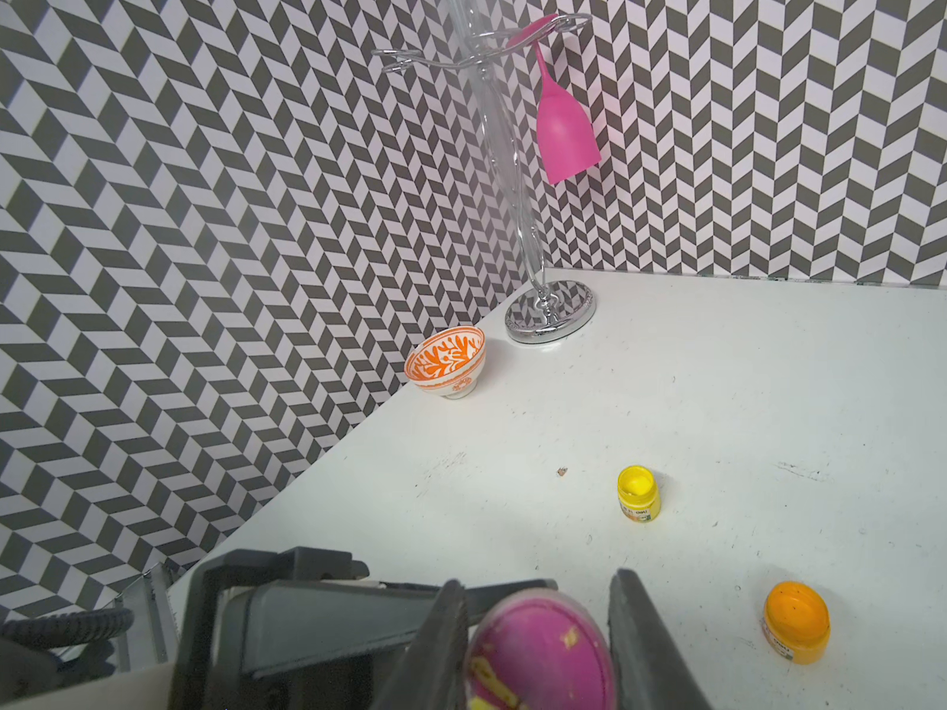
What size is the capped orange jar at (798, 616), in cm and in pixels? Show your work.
True size: about 4.2 cm
Edge pixels: (784, 656), (809, 586)
Size in pixels = sqrt((809 - 784)^2 + (656 - 586)^2) = 74 px
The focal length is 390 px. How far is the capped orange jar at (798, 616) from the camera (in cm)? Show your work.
Depth = focal length * true size / size in pixels = 390 * 4.2 / 74 = 22.1 cm
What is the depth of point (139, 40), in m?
0.379
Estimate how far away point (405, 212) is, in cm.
60.9
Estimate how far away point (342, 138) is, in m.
0.524
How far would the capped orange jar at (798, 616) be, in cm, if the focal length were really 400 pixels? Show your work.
Depth = focal length * true size / size in pixels = 400 * 4.2 / 74 = 22.7 cm
